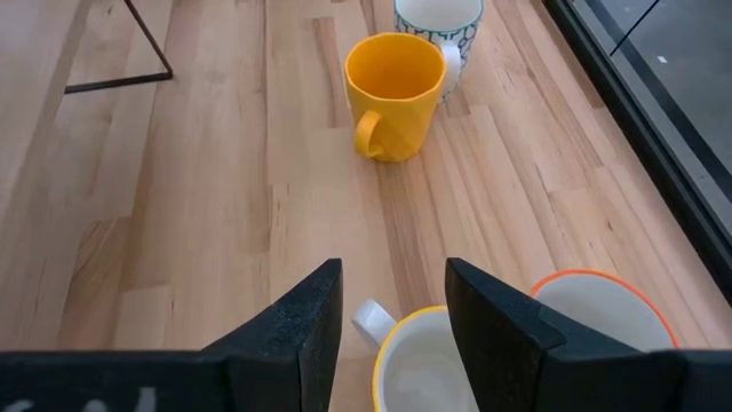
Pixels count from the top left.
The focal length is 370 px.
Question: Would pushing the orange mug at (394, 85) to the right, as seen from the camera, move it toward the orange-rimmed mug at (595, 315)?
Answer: Yes

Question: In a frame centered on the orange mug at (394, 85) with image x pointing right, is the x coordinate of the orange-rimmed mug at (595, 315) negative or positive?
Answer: Positive

